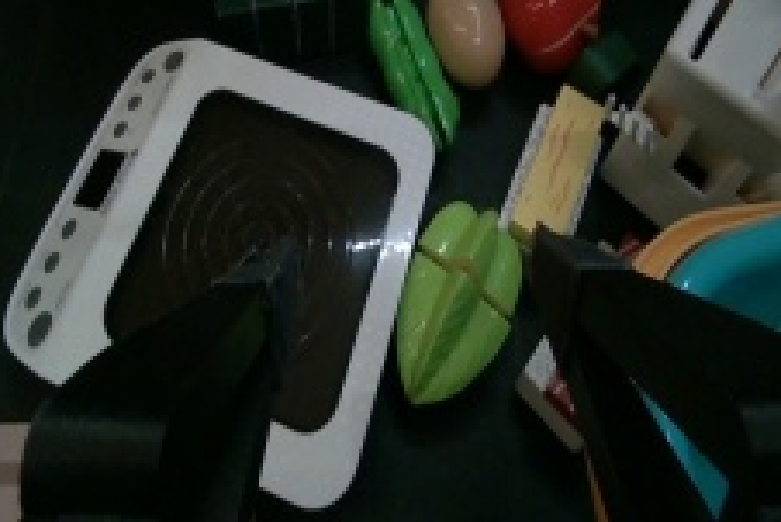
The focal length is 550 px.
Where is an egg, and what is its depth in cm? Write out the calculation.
Pixel: (464, 19)
Endpoints: (434, 39), (500, 17)
Apparent size = √((500 − 434)² + (39 − 17)²) = 70 px
Real size ≈ 4.0 cm
Depth = focal length × real size ÷ apparent size = 550 × 4.0 ÷ 70 = 31.4 cm
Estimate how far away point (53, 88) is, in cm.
34.8
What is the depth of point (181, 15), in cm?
37.7
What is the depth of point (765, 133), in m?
0.219
